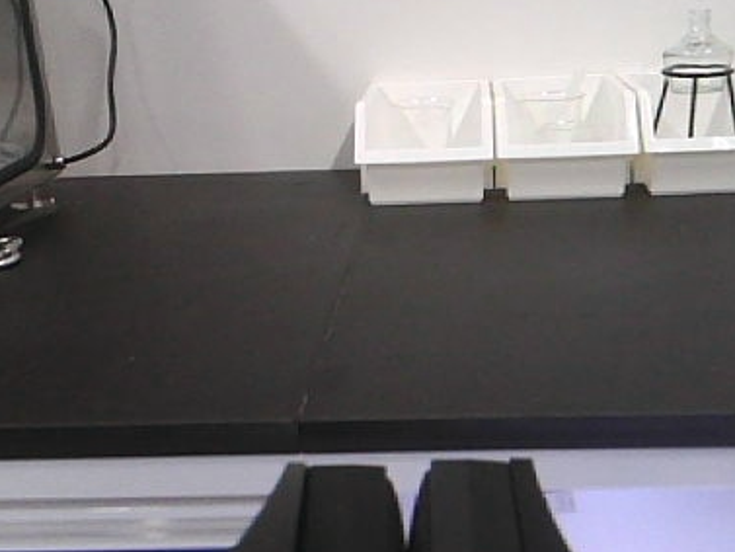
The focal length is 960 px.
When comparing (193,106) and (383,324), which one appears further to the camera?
(193,106)

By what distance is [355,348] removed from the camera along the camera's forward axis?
687mm

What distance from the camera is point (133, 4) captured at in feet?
4.071

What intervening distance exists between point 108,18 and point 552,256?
2.270 ft

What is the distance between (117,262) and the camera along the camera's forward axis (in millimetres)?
930

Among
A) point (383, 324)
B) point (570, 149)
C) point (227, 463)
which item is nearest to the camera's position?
point (227, 463)

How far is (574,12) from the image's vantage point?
1.198 m

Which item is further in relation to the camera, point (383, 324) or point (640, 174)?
point (640, 174)

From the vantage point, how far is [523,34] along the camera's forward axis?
1.213 m

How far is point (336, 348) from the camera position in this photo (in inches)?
27.14

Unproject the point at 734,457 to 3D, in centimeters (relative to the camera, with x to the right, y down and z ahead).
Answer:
(22.3, 11.0, 57.9)

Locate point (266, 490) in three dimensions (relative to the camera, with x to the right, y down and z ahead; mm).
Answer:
(-64, 136, 616)

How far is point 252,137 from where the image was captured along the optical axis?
129.0 centimetres

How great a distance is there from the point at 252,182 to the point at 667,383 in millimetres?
739

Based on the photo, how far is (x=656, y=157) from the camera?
40.74 inches

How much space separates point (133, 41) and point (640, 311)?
807 mm

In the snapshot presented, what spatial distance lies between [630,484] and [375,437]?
0.162 m

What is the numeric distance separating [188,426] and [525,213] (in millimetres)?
504

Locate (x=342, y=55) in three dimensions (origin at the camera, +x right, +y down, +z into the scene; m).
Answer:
(-0.032, -0.282, 1.242)

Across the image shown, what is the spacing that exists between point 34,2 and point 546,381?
2.667ft

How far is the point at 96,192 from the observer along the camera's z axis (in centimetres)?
122.7

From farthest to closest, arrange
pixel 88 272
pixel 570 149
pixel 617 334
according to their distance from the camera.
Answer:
pixel 570 149 → pixel 88 272 → pixel 617 334

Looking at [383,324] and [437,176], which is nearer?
[383,324]
